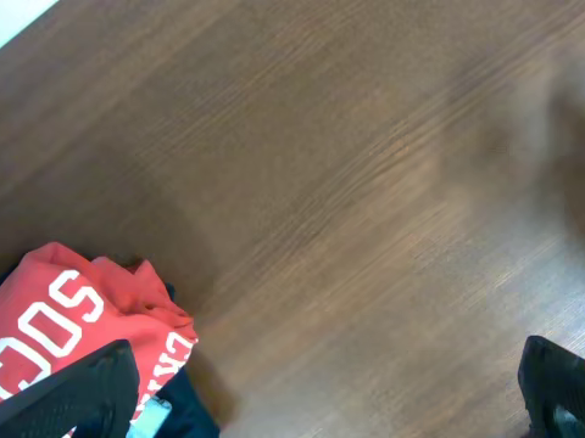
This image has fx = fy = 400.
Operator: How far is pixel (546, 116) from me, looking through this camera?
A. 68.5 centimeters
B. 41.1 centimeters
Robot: B
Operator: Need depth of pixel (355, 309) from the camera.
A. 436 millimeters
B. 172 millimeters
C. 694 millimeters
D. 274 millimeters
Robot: A
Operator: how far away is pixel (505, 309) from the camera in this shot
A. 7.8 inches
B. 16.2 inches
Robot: B
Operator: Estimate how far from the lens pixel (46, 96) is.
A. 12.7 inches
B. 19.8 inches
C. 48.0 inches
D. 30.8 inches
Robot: B
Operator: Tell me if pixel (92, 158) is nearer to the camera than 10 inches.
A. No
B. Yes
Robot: A
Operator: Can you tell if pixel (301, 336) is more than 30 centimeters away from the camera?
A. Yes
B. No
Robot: A
